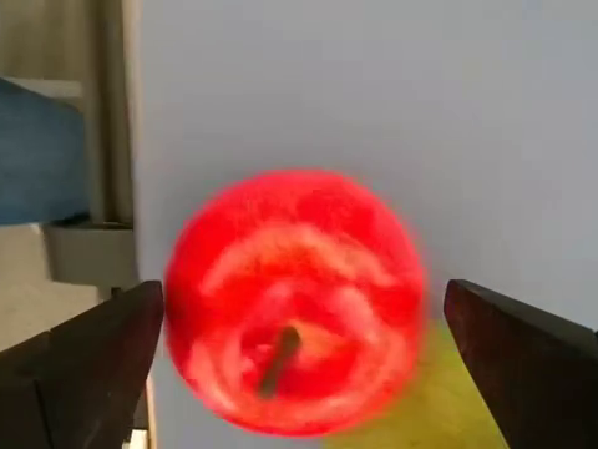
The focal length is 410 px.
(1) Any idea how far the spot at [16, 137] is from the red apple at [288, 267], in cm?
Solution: ~31.2 centimeters
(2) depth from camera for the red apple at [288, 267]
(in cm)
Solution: ~9.6 centimeters
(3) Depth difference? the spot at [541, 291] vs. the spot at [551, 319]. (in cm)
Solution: ~7.8 centimeters
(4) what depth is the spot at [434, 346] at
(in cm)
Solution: ~16.0 centimeters
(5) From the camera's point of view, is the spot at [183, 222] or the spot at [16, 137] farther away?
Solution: The spot at [16, 137]
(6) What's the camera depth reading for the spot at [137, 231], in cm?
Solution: ~14.9 centimeters
